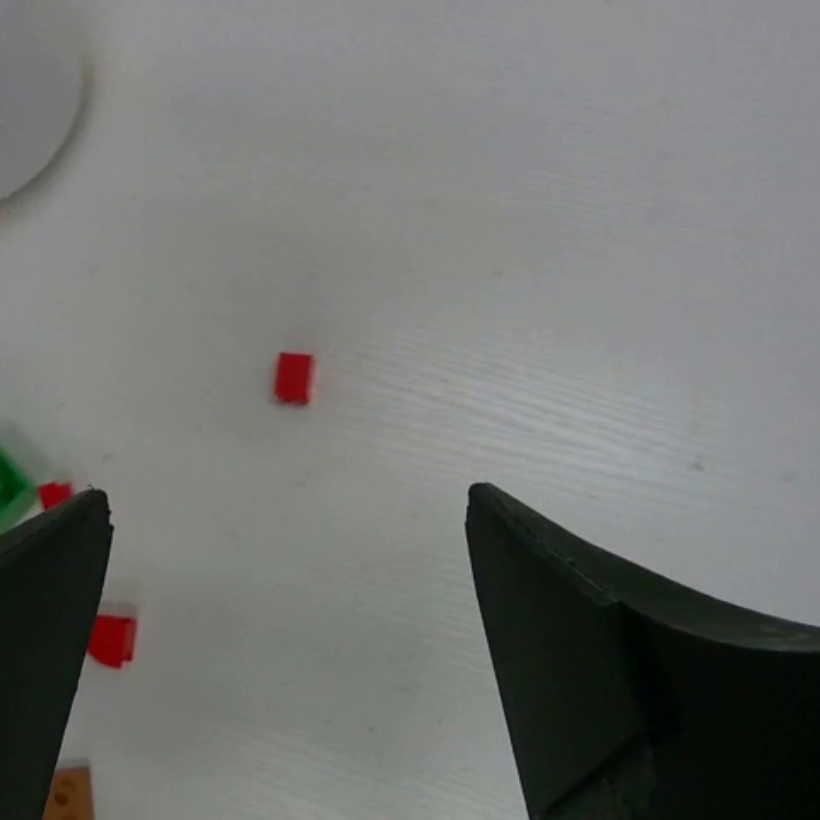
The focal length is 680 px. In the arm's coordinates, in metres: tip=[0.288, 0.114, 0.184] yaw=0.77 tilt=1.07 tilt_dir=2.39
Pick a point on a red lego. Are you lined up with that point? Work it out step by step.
Red lego: at (294, 371)
Going straight down, the gripper lands at: (333, 527)
Offset right in the picture ≈ -0.015 m
Offset up in the picture ≈ 0.068 m
Picture right, in the arm's axes = (cos(yaw), sin(yaw)) = (cos(0.77), sin(0.77)) = (0.718, 0.696)
Picture up, in the arm's axes = (-sin(yaw), cos(yaw)) = (-0.696, 0.718)
Move = offset right * picture right + offset up * picture up = -0.015 * (0.718, 0.696) + 0.068 * (-0.696, 0.718) = (-0.058, 0.038) m
New position = tip + move = (0.288, 0.114) + (-0.058, 0.038) = (0.230, 0.152) m
Length of the move = sqrt((-0.058)^2 + 0.038^2) = 0.069 m
Lined up (within 0.02 m)? 0.069 >= 0.02, so no
